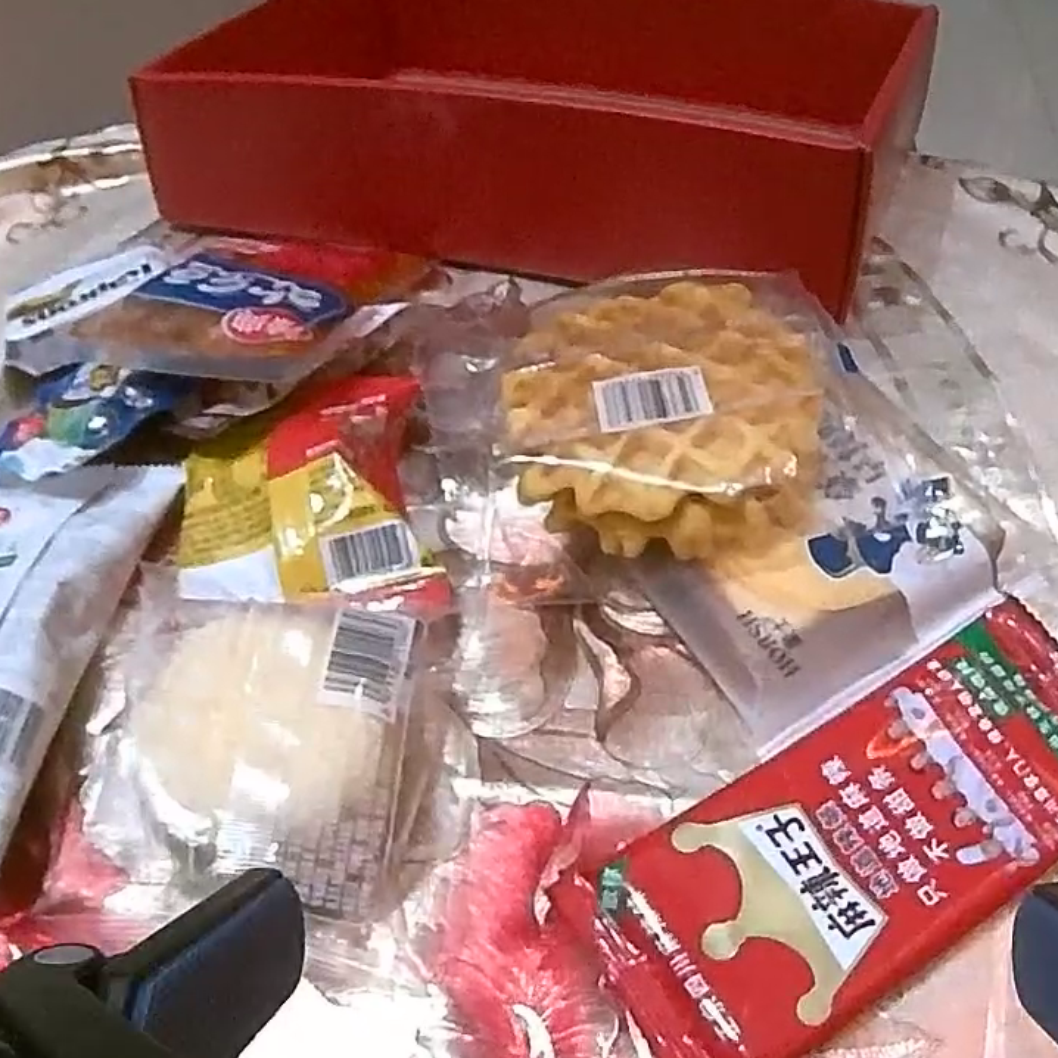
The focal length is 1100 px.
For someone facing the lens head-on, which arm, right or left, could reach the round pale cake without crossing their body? right
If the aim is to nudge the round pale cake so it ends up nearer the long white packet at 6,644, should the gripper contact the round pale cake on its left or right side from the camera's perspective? right
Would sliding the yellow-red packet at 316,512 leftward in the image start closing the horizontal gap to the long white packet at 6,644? yes
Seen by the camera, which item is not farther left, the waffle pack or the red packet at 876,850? the red packet
